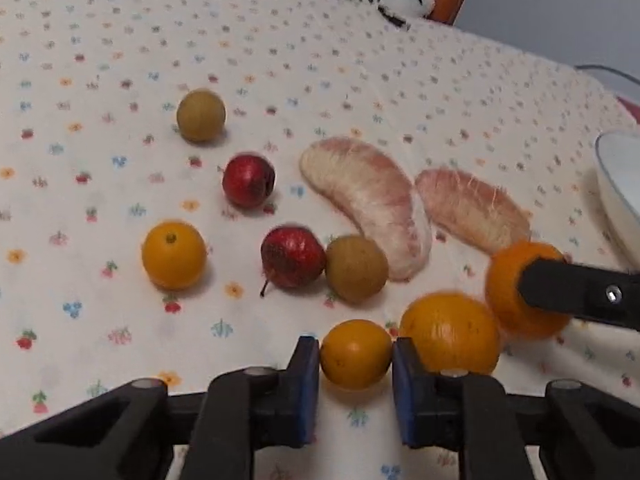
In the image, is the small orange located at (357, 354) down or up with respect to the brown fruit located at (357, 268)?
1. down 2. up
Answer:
1.
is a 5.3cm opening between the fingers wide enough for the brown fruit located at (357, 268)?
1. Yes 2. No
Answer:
1.
